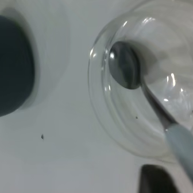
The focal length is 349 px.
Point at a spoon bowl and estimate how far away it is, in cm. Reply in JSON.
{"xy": [124, 65], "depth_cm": 19.7}
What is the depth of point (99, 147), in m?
0.243
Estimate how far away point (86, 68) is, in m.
0.239
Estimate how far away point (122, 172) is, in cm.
22.8
